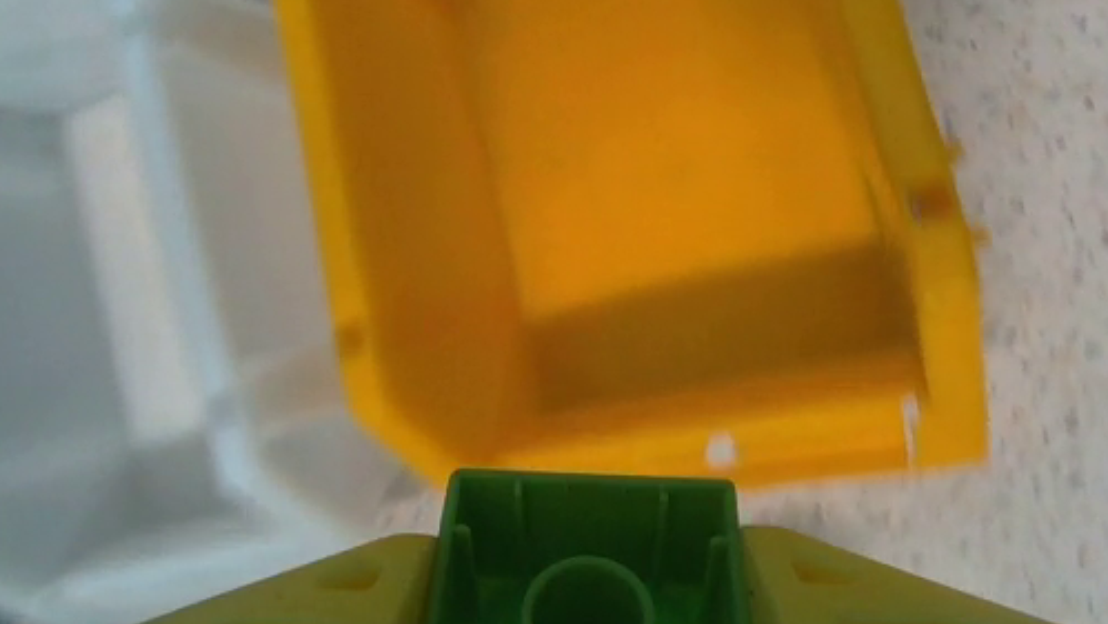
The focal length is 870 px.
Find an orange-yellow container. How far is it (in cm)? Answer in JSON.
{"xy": [613, 109], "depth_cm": 23.8}
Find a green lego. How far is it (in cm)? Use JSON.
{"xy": [589, 622], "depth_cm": 9.5}
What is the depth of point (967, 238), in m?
0.142
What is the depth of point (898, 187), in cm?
14.5
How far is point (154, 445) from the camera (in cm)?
28.6
